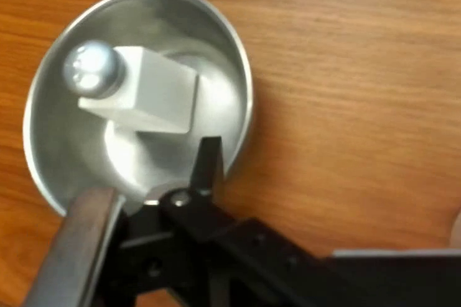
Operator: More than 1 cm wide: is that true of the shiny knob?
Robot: Yes.
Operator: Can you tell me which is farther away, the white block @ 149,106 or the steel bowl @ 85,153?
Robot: The steel bowl.
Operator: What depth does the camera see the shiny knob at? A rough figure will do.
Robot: 20 cm.
